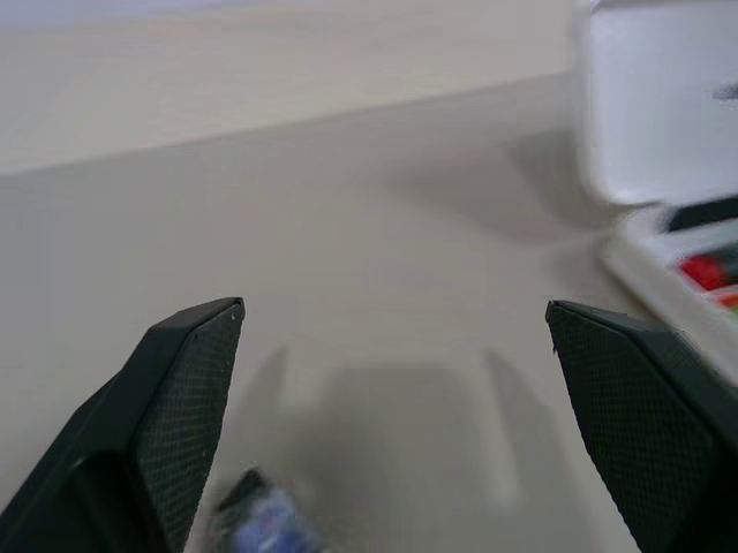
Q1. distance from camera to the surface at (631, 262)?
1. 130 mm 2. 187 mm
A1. 2

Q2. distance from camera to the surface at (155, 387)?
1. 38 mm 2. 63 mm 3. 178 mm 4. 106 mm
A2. 2

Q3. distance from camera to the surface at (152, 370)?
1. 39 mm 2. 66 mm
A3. 2

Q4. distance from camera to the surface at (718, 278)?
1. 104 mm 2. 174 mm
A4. 2

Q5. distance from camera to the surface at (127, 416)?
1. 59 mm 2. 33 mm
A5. 1

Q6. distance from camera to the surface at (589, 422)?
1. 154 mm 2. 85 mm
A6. 2

